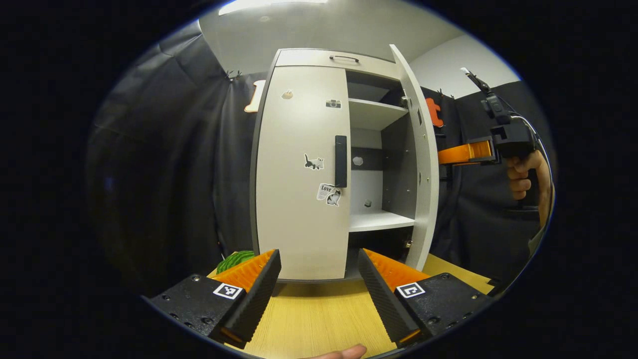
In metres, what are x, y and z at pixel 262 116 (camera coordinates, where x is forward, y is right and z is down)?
(0.375, -0.148, -0.201)

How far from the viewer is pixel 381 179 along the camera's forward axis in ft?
2.34

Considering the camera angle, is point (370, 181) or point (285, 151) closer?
point (285, 151)

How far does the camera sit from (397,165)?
0.57m

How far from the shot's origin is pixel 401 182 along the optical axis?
1.777 ft

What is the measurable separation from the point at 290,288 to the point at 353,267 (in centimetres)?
26.3

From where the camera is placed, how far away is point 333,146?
0.39 metres

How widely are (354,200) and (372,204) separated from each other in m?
0.09

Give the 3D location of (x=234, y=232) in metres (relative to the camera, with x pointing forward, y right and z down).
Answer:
(0.733, -0.448, 0.301)

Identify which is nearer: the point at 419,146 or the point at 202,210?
the point at 419,146

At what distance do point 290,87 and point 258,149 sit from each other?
233mm

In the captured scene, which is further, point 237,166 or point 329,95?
point 237,166

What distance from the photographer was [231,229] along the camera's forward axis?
729 millimetres

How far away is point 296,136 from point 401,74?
49.2cm

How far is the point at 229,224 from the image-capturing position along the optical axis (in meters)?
0.73

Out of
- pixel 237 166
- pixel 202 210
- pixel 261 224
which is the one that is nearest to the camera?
pixel 261 224

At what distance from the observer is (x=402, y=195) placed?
53.6 centimetres

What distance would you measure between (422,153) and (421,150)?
13 mm

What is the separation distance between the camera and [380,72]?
1.373 ft

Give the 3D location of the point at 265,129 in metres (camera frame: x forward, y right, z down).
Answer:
(0.375, -0.135, -0.156)

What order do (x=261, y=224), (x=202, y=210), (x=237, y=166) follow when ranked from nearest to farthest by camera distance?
(x=261, y=224) < (x=202, y=210) < (x=237, y=166)

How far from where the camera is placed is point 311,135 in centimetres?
38.8

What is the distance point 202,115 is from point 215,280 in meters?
0.80
